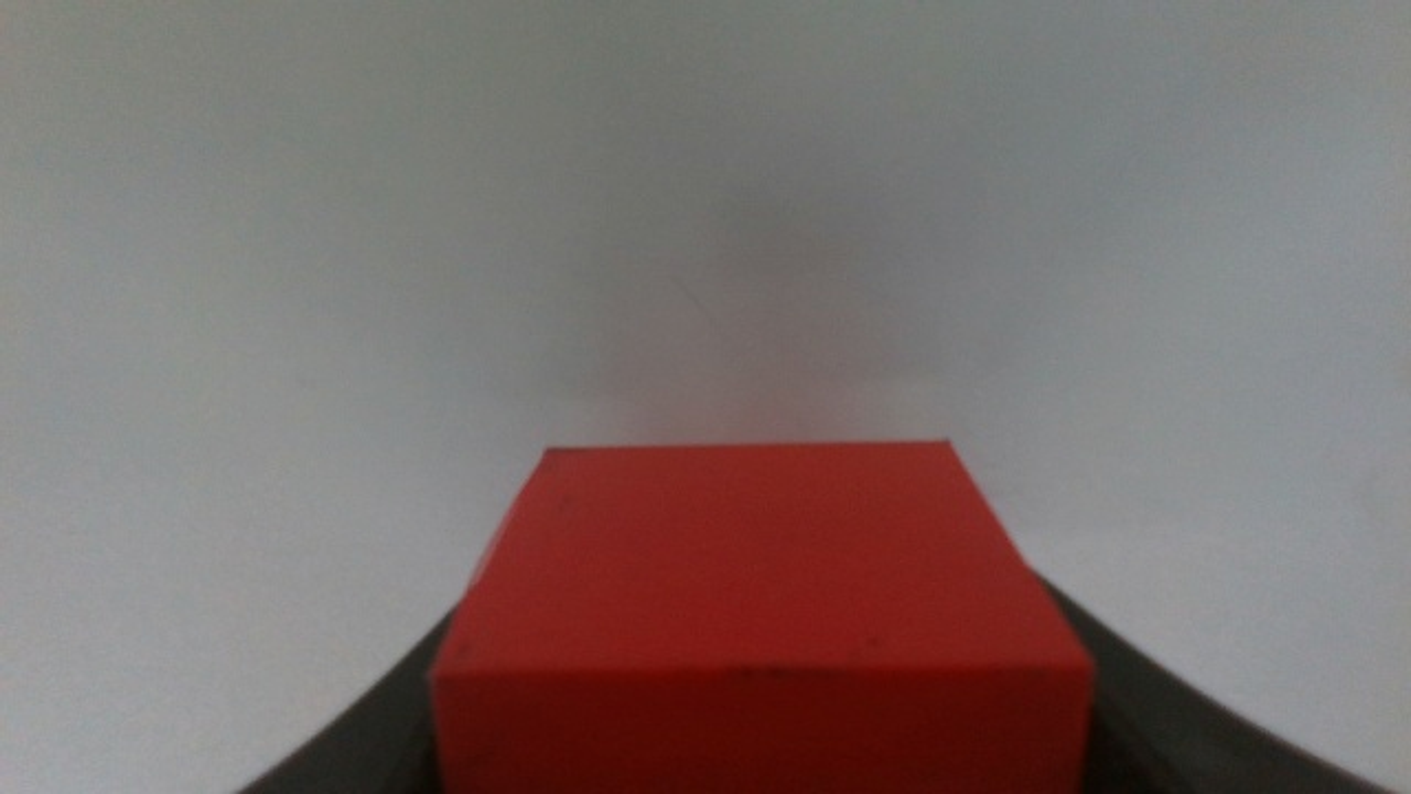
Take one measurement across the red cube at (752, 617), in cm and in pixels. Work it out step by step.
Actual span ≈ 5.6 cm
Edges: (455, 617), (1065, 617)
Span in the image = 1065 - 455 = 610 px
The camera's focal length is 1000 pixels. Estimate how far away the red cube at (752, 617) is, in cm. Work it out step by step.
Distance = focal length · actual span / span in the image = 1000 · 5.6 / 610 = 9.2 cm
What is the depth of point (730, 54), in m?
0.13
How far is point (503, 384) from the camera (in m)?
0.15
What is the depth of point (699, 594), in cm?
8.9
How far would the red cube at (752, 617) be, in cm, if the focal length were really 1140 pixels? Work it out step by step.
Distance = focal length · actual span / span in the image = 1140 · 5.6 / 610 = 10.5 cm
